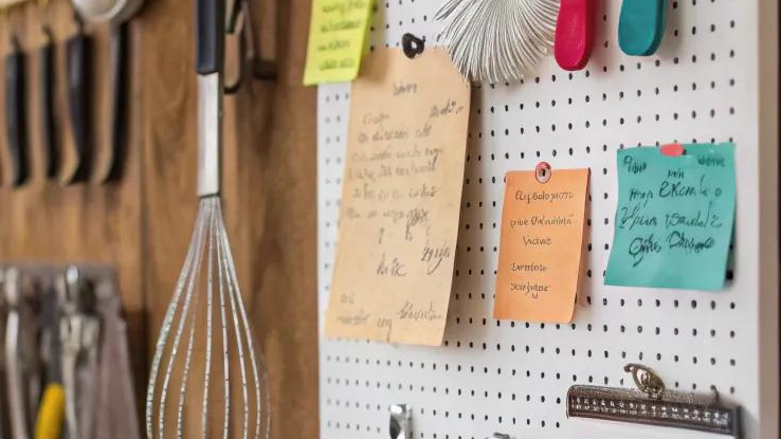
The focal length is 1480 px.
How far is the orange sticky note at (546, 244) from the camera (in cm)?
98.6
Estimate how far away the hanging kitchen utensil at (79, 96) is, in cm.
153.9
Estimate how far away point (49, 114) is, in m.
1.61
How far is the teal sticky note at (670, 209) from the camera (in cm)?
88.7
